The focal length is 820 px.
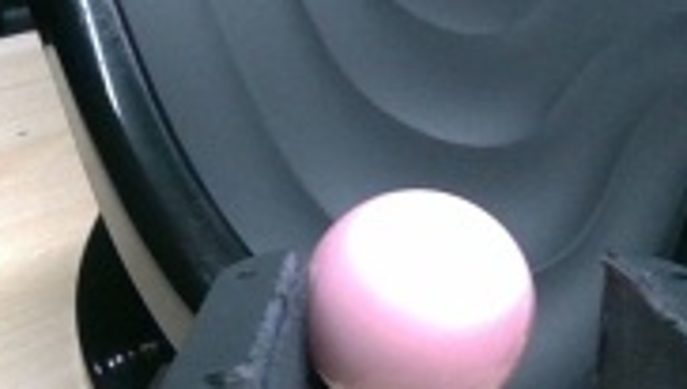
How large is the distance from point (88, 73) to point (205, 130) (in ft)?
0.070

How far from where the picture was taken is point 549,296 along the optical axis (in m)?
0.157

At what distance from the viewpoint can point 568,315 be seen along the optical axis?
0.155 m

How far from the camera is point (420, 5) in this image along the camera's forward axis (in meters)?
0.187

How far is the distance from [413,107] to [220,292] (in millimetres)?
93

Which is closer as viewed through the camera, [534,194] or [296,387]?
[296,387]

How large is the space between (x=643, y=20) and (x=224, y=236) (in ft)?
0.472

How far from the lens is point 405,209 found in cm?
9.3

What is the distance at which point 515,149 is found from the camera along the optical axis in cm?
17.8

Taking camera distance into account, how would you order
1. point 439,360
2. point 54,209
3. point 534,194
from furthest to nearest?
point 54,209 → point 534,194 → point 439,360

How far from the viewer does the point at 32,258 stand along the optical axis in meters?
0.302

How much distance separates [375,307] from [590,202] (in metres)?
0.103

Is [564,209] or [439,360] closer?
[439,360]

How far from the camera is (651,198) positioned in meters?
0.181

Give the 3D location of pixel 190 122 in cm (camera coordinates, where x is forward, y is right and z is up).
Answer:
(14.8, -2.7, 1.2)

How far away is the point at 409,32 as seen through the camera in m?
0.182

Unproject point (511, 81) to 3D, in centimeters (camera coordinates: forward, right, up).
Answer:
(18.7, 3.8, 2.5)

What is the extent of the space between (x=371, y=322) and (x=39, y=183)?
0.930 feet

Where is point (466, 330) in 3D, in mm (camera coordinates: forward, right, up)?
(85, 13, -14)

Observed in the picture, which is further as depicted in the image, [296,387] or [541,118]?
[541,118]

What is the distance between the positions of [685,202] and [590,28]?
1.99 inches

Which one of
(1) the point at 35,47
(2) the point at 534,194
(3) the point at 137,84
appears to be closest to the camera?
(3) the point at 137,84

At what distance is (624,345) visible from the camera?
3.58 inches
